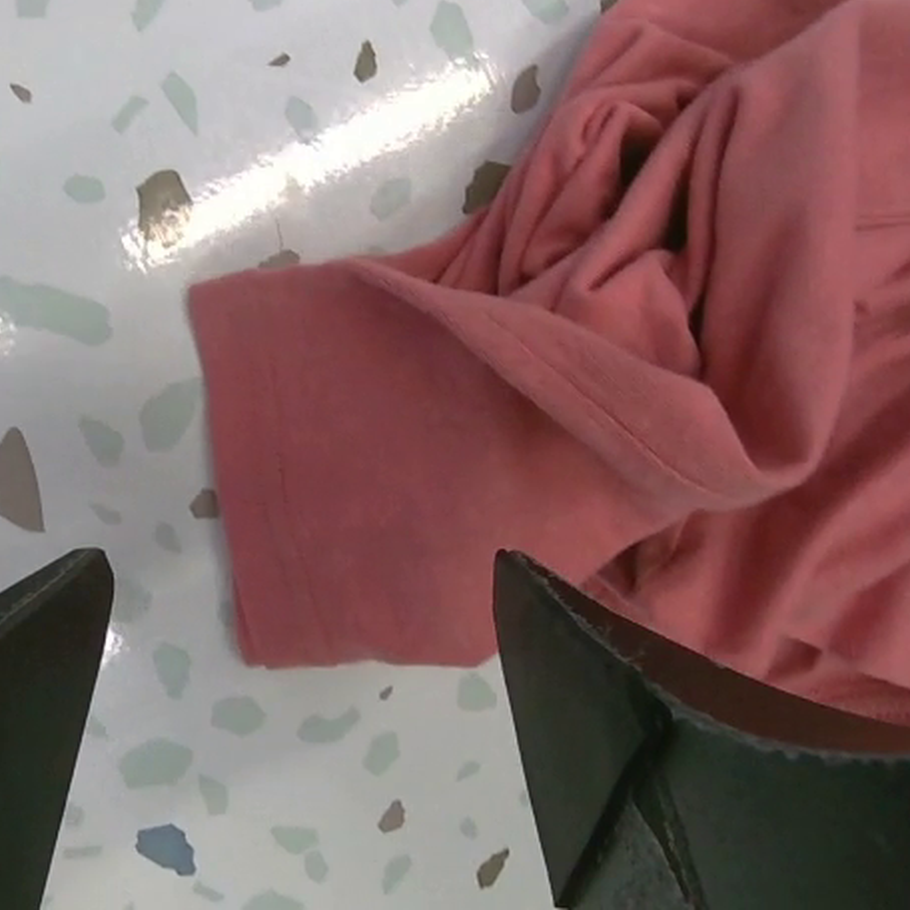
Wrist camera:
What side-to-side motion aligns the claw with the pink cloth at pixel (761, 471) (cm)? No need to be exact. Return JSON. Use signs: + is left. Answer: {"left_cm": -9}
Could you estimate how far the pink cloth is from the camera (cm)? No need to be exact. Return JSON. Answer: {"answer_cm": 15}
